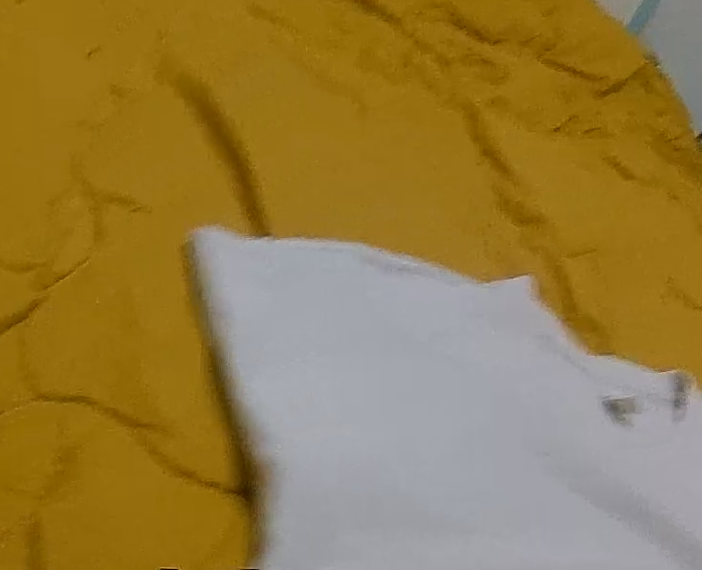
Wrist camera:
**What's the distance from my viewpoint to the spot at pixel <142, 84> (cm)? No need to be exact.**
Roughly 42 centimetres from the viewpoint.

**Please tell me whether the spot at pixel <216, 265> or the spot at pixel <36, 562> is farther from the camera.**
The spot at pixel <216, 265> lies farther out.

**The spot at pixel <576, 51> nearer to the lens than the spot at pixel <165, 555>? True or false?**
False

**The spot at pixel <303, 522> is how far from the camera (cm)? No need to be exact.**
Around 22 centimetres.

**Please give distance of the spot at pixel <303, 522> from the spot at pixel <142, 84>. (Unit: cm) No need to be exact.**
That's roughly 31 centimetres.

**depth of the spot at pixel <322, 377>
(Unit: cm) No need to be exact.**
It's roughly 28 centimetres from the lens.

**Tell me the distance between the spot at pixel <216, 265> and the spot at pixel <322, 377>. (Unit: cm) No need to be exact.**
I get 7 centimetres.

**Report the point-to-point distance between the spot at pixel <165, 555> and the spot at pixel <36, 562>. (Unit: cm) No need to be exact.**
It's about 4 centimetres.

